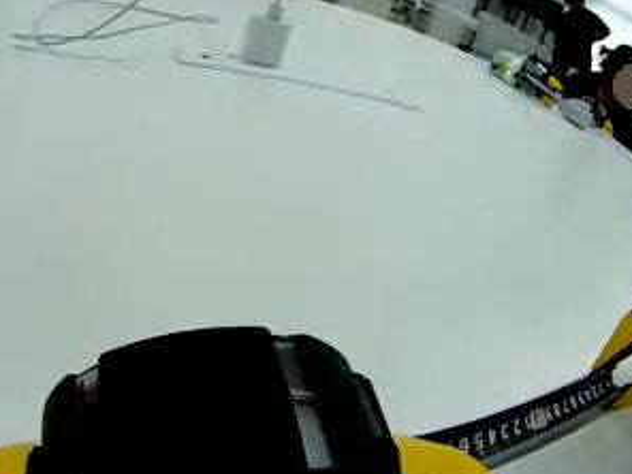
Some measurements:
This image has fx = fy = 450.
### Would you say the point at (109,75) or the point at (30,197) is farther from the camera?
point at (109,75)

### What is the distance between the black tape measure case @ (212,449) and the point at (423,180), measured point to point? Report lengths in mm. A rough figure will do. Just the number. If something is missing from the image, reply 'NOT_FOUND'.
344

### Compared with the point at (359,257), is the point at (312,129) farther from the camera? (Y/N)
Y

